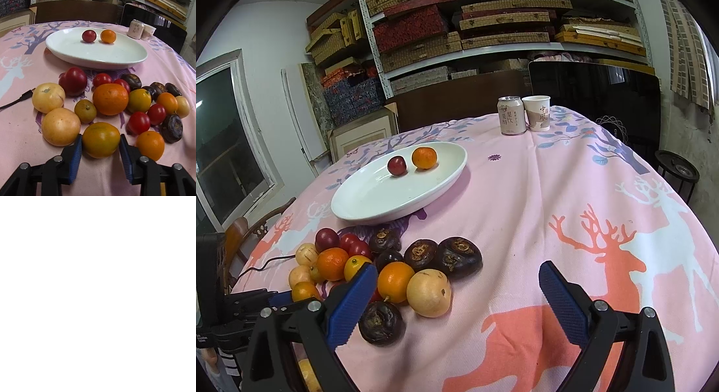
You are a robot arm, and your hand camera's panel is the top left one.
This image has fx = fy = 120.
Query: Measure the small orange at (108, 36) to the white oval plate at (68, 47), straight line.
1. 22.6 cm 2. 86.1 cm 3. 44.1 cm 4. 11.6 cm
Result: 4
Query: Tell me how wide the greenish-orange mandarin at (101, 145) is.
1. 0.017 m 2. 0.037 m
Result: 2
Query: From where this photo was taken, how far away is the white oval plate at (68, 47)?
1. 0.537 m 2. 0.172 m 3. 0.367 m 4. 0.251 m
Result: 4
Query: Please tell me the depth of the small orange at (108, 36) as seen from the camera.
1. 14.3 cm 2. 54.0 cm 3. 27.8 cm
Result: 3
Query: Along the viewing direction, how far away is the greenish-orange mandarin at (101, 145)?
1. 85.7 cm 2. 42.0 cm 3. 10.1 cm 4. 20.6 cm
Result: 3
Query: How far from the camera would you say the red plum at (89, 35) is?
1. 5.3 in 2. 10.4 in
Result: 2
